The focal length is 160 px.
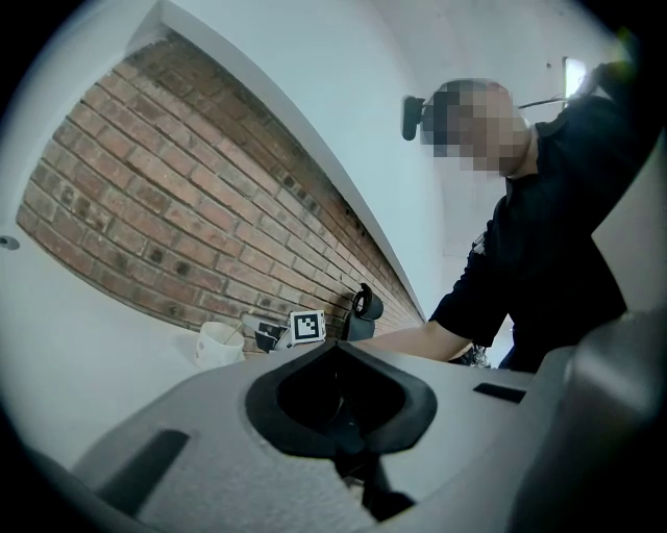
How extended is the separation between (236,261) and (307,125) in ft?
1.516

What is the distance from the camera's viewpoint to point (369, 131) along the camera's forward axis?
53.6 centimetres

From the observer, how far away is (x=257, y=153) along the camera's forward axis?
407 mm

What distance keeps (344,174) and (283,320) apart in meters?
0.605

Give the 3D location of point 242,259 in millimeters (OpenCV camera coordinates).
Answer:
(-283, -16, 451)

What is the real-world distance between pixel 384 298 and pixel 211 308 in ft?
3.989

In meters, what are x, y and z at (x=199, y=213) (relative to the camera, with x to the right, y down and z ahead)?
(-0.358, -0.137, 0.337)

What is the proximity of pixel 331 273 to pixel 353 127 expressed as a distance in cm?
63.0

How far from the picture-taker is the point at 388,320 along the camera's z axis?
59.26 inches

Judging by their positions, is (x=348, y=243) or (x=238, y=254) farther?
(x=348, y=243)

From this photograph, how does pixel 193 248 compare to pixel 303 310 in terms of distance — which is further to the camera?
pixel 303 310

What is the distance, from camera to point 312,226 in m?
0.622

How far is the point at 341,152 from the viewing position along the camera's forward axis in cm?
46.0

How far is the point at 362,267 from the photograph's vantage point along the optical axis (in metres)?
0.949

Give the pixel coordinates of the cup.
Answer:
(219, 343)

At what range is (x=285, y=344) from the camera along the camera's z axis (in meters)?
0.298

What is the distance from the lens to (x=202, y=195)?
0.332 m

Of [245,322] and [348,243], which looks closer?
[245,322]
